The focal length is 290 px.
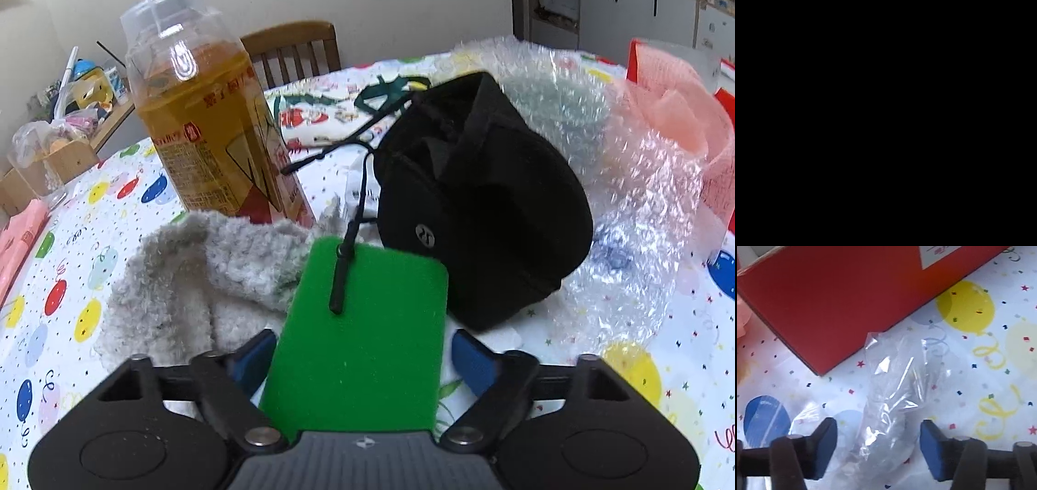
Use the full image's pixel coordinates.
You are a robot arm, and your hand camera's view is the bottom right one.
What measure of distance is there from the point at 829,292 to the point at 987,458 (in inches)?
4.13

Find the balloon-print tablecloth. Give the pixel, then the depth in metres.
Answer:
(1021, 343), 0.171 metres

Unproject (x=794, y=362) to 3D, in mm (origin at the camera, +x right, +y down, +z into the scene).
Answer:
(-69, -4, 207)

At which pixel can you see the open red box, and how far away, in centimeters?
(871,281), 14.9 centimeters

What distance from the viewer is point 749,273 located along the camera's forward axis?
0.343 ft

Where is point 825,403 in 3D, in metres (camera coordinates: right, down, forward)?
(-0.041, 0.024, 0.188)

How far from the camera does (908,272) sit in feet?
0.522

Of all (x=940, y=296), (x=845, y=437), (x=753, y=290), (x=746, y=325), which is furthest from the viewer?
(x=746, y=325)

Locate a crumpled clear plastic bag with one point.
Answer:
[894, 397]

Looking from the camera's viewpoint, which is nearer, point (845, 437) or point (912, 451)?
point (912, 451)

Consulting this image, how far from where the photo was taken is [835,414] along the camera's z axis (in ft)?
0.598

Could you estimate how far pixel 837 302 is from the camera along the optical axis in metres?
0.148

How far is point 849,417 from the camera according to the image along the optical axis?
7.06 inches

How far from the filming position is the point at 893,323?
195 millimetres

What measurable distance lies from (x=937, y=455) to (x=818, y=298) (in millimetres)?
92

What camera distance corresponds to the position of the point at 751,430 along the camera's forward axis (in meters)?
0.188

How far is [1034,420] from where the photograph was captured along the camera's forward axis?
149mm

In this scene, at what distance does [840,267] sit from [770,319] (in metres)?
0.042

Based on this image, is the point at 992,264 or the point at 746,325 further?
the point at 746,325

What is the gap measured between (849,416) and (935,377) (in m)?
0.059
